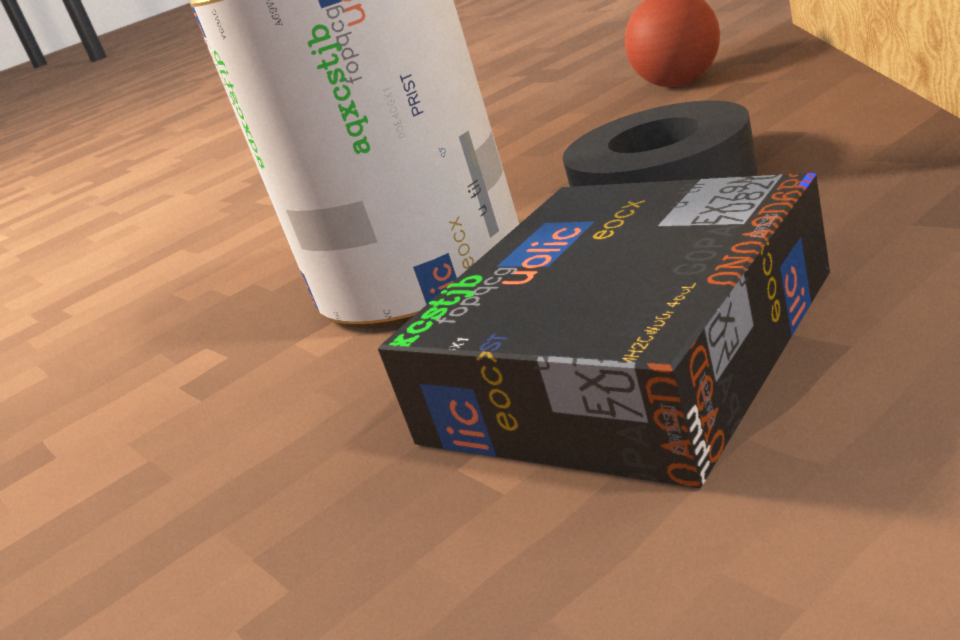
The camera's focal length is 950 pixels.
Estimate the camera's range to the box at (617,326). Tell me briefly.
About 192 millimetres.
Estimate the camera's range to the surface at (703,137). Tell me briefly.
About 309 millimetres.
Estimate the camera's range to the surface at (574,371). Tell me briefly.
About 187 millimetres.
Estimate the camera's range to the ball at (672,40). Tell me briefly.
About 412 millimetres.
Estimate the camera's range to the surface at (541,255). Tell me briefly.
About 236 millimetres.
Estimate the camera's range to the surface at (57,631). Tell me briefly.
About 206 millimetres.
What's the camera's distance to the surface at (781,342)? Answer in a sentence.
It's about 217 millimetres away.
